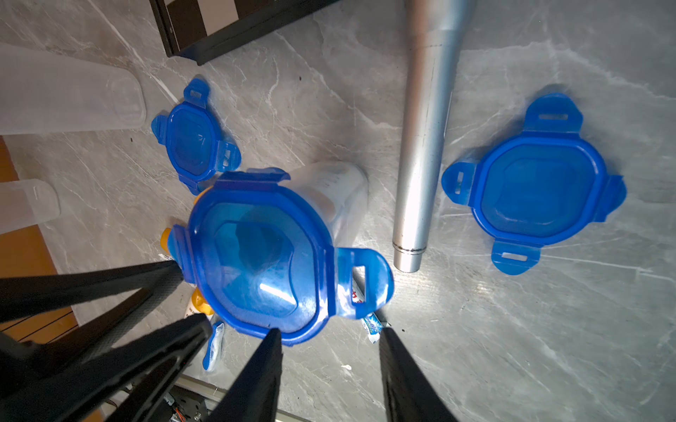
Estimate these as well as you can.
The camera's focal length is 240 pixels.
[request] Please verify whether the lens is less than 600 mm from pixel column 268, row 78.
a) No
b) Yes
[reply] b
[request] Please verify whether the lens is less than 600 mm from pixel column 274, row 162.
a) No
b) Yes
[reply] b
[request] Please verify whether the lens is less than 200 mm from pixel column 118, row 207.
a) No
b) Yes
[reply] a
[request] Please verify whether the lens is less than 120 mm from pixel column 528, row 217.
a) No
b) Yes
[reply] a
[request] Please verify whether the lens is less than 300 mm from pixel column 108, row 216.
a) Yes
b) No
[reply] b
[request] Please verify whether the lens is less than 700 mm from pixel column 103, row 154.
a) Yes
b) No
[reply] a
